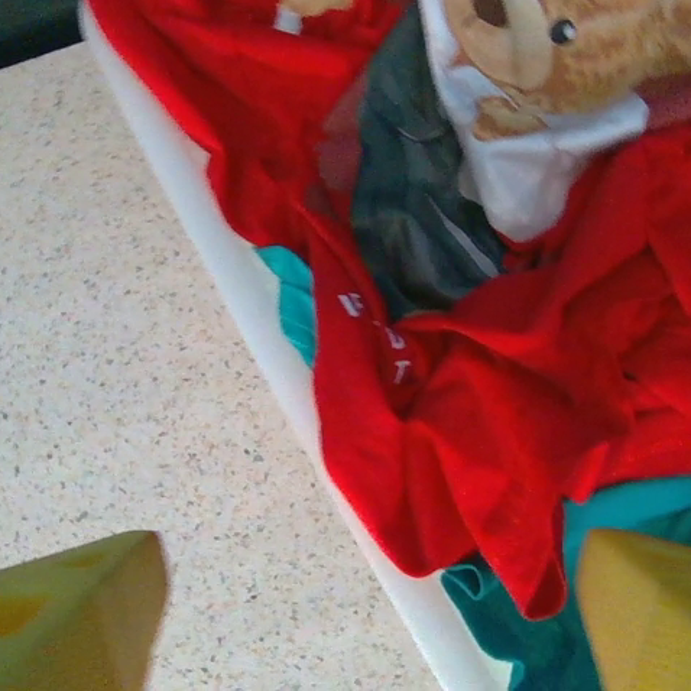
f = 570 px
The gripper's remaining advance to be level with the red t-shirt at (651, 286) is 10.3 cm.
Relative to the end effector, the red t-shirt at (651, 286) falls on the right.
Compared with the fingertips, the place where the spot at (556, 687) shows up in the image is lower.
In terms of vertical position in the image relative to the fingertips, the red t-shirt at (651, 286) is further up.
